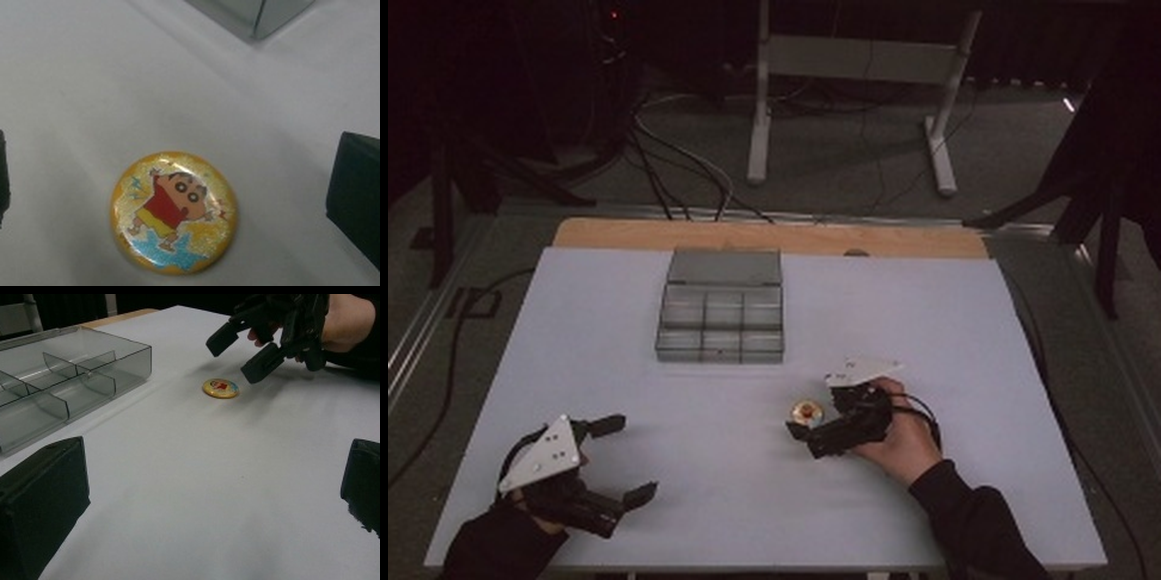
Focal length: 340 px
Question: quick check: the badge near <174, 212> or the spot at <140, 117> closer to cam?
Answer: the badge near <174, 212>

Question: As seen in the photo, which lies farther from the camera: the spot at <372, 75> or the spot at <345, 245>?
Answer: the spot at <372, 75>

Question: Estimate depth: the spot at <85, 174>.
Answer: 13.2 cm

Question: Less than 10 cm from the camera: is that where the spot at <295, 67> is?
Answer: no

Question: Identify whichever of the spot at <34, 73> and the spot at <226, 226> lies farther from the camera.
Answer: the spot at <34, 73>

Question: Any idea how far the spot at <34, 73> is from the badge near <174, 212>?
Answer: 9.6 cm

Question: The spot at <345, 245> is how far from the spot at <295, 67>?
Answer: 8.0 cm

